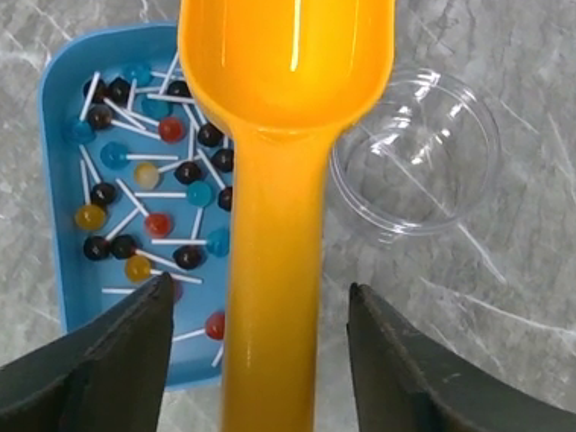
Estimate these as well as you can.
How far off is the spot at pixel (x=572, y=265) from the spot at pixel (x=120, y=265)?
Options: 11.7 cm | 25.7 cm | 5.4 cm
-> 25.7 cm
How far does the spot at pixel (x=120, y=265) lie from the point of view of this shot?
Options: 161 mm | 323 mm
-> 323 mm
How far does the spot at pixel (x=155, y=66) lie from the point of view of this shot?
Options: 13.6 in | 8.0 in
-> 13.6 in
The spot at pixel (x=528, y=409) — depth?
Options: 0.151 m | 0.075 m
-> 0.075 m
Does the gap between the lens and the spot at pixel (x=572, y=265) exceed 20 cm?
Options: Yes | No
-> Yes
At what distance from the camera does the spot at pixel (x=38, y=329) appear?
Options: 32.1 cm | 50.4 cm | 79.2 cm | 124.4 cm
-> 32.1 cm
